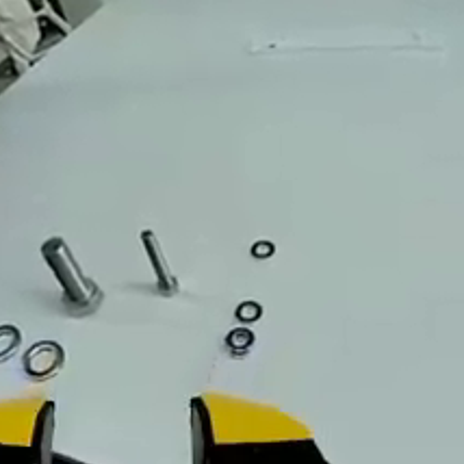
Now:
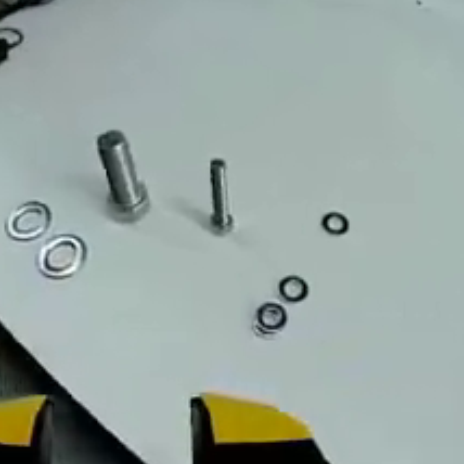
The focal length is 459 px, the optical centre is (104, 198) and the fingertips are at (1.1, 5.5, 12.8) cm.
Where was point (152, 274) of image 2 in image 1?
[124, 347]
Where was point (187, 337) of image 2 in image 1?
[170, 386]
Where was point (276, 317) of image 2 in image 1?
[244, 338]
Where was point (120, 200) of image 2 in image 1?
[75, 297]
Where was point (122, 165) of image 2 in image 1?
[68, 265]
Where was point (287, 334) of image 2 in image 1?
[257, 352]
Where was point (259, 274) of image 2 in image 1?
[214, 313]
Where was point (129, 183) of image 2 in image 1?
[78, 280]
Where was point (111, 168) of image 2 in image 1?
[59, 270]
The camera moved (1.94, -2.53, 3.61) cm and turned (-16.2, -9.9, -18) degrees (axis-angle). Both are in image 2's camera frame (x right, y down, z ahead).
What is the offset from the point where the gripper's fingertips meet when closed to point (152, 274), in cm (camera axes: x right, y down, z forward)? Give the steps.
In image 1: (124, 347)
Lens distortion: too large to triangulate
Estimated depth ≈ 29.5 cm
Right of the camera = (x - centre x) * depth / focal length = (152 - 104) * 29.5 / 459 = 3.1 cm
Down from the camera = (y - centre y) * depth / focal length = (274 - 198) * 29.5 / 459 = 4.9 cm
From the fingertips = (right, down, depth) - fingertips = (3.1, 4.9, 29.5) - (1.1, 5.5, 12.8) = (2.0, -0.6, 16.7) cm
Would the fingertips close on that exact spot? no
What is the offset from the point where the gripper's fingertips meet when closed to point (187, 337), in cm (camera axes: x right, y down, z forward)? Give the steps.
In image 1: (170, 386)
Lens distortion: too large to triangulate
Estimated depth ≈ 26.0 cm
Right of the camera ≈ 4.9 cm
Down from the camera ≈ 8.2 cm
From the fingertips = (right, down, depth) - fingertips = (4.9, 8.2, 26.0) - (1.1, 5.5, 12.8) = (3.8, 2.7, 13.2) cm
Would the fingertips close on that exact spot? no
